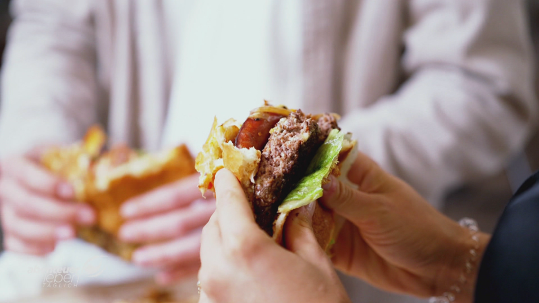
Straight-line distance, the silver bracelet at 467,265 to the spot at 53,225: 0.399 m.
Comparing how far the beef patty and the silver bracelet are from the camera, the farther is the silver bracelet.
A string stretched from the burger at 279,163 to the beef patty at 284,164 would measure 0.003 m.
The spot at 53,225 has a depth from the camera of 0.498 m.
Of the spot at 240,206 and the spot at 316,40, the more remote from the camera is the spot at 316,40.
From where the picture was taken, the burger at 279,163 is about 0.270 m away.
